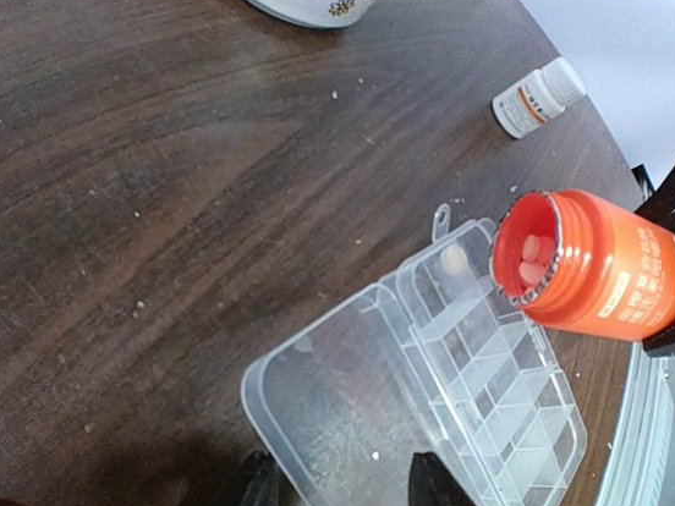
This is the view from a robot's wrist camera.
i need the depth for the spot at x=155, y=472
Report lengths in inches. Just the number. 3.4
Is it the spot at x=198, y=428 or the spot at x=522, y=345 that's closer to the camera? spot at x=198, y=428
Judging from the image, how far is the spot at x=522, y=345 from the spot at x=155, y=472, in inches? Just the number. 6.0
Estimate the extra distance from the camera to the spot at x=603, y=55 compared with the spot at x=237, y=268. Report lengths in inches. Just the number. 12.8
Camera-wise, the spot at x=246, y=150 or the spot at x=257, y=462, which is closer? spot at x=257, y=462
